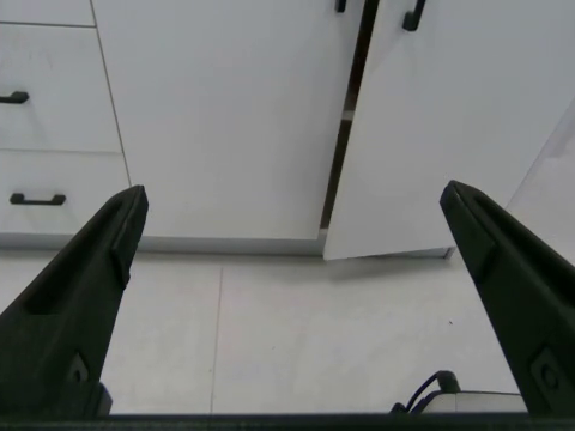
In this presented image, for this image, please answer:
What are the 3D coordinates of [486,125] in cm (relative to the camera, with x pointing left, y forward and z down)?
(-34.1, 69.3, -15.5)

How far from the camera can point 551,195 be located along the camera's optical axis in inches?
50.03

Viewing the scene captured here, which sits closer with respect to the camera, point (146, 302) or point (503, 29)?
point (503, 29)

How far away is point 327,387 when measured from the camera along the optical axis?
2.418ft

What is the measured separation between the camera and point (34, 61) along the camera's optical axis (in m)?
0.595

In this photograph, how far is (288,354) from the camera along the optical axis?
2.546 ft

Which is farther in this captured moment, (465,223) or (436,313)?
(436,313)

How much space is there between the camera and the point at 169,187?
75.5 cm

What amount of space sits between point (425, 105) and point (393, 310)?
0.445 meters

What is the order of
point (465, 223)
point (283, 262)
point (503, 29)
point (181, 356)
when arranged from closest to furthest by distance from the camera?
1. point (465, 223)
2. point (503, 29)
3. point (181, 356)
4. point (283, 262)

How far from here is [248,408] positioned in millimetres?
695

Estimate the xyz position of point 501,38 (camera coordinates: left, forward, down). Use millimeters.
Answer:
(-317, 602, -262)

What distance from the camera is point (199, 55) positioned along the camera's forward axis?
23.69 inches

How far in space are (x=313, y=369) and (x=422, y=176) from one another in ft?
1.384

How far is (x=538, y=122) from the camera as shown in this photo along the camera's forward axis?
2.313 feet

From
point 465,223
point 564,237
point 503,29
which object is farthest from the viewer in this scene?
point 564,237

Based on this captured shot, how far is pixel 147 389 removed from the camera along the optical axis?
69.7cm

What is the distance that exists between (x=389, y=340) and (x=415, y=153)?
38.4cm

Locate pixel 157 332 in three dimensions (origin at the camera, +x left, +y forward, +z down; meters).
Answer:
(0.262, 0.783, 0.236)

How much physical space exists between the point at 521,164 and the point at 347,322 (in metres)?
0.455

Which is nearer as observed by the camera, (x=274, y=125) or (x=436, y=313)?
(x=274, y=125)

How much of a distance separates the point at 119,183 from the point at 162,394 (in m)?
0.398

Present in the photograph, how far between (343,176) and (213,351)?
421 mm
